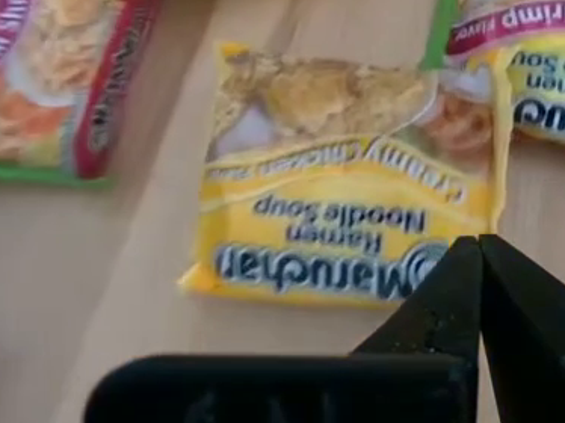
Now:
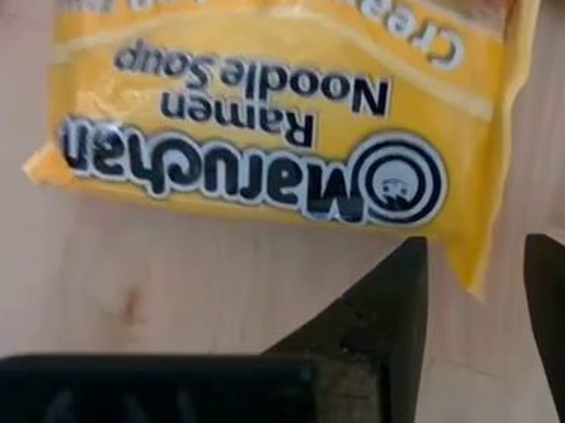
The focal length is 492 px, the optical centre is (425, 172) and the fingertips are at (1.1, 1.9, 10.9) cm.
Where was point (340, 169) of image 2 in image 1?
[397, 267]
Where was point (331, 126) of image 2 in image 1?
[392, 240]
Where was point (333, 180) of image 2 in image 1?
[393, 274]
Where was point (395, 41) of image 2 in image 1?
[427, 189]
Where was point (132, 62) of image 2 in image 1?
[265, 208]
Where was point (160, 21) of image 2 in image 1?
[281, 183]
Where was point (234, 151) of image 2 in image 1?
[331, 259]
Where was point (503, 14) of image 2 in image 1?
[486, 169]
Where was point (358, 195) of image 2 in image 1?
[409, 282]
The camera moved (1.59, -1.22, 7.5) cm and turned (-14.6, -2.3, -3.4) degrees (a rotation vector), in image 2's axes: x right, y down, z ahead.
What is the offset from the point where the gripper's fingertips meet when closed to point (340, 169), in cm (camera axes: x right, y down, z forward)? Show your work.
Match in image 1: (397, 267)
Lens distortion: small
Without the rotation = (397, 267) rotated by (14.6, 2.3, 3.4) degrees = (415, 139)
Disparity in x = 415 - 340 = 75 px
Pixels from centre = 415 - 425 = -10 px
Depth = (focal length * move right - pixels from centre * move ahead) / disparity = (492 * 1.59 - (-10) * 7.5) / 75 = (782.28 - (-75)) / 75 = 857.28 / 75 = 11.4 cm
Right of the camera = (x - centre x) * depth / focal length = (340 - 425) * 11.4 / 492 = -2.0 cm
Down from the camera = (y - centre y) * depth / focal length = (169 - 172) * 11.4 / 492 = -0.1 cm
From the fingertips = (right, down, depth) - fingertips = (-2.0, -0.1, 11.4) - (1.1, 1.9, 10.9) = (-3.1, -2.0, 0.5) cm
Between the fingers? maybe
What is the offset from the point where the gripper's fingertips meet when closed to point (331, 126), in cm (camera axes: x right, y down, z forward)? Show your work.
Match in image 1: (392, 240)
Lens distortion: small
Without the rotation = (392, 240) rotated by (14.6, 2.3, 3.4) degrees = (412, 112)
Disparity in x = 412 - 331 = 81 px
Pixels from centre = 412 - 425 = -13 px
Depth = (focal length * move right - pixels from centre * move ahead) / disparity = (492 * 1.59 - (-13) * 7.5) / 81 = (782.28 - (-97.5)) / 81 = 879.78 / 81 = 10.9 cm
Right of the camera = (x - centre x) * depth / focal length = (331 - 425) * 10.9 / 492 = -2.1 cm
Down from the camera = (y - centre y) * depth / focal length = (126 - 172) * 10.9 / 492 = -1.0 cm
From the fingertips = (right, down, depth) - fingertips = (-2.1, -1.0, 10.9) - (1.1, 1.9, 10.9) = (-3.2, -2.9, 0.0) cm
Between the fingers? no
